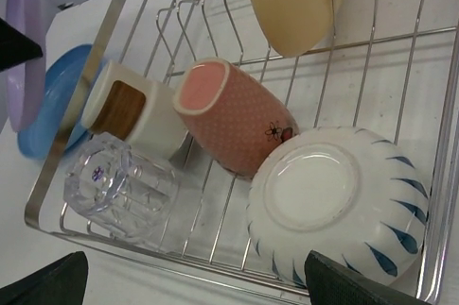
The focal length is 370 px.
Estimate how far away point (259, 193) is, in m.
0.231
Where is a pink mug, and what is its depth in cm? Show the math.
Location: (234, 118)
Endpoints: (199, 144), (260, 84)
Size in the image = √((260 − 199)² + (144 − 84)²) = 86 px
Physical size ≈ 5.6 cm
Distance from the camera = focal length × physical size / size in the image = 370 × 5.6 / 86 = 24.1 cm
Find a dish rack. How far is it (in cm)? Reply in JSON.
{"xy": [392, 72], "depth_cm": 29.0}
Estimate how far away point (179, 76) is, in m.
0.451
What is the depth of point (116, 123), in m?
0.310
